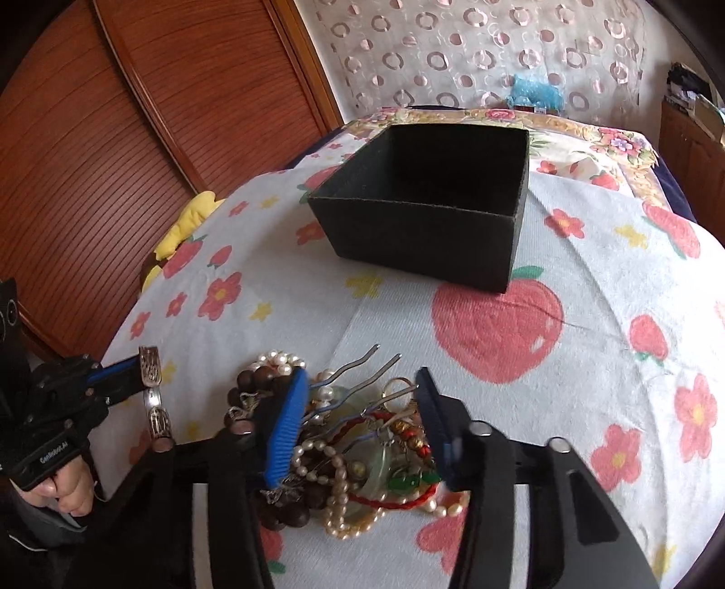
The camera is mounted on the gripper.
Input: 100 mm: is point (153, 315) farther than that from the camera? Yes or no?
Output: yes
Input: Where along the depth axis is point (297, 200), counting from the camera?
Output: approx. 297 mm
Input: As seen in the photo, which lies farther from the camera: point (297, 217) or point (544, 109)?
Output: point (544, 109)
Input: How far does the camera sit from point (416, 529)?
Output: approx. 93 mm
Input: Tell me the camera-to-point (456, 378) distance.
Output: approx. 131 mm
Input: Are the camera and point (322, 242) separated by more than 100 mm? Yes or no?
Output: yes
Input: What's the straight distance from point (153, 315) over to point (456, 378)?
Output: approx. 326 mm
